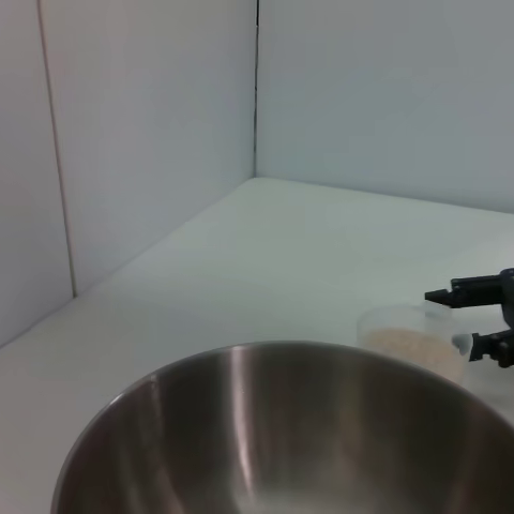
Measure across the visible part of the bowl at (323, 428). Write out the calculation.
Real size ≈ 20.8 cm
Edges: (87, 427), (513, 427)
Apparent size = 513 - 87 = 426 px
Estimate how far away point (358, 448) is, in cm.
38.1
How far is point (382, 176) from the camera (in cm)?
85.2
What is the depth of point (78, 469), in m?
0.294
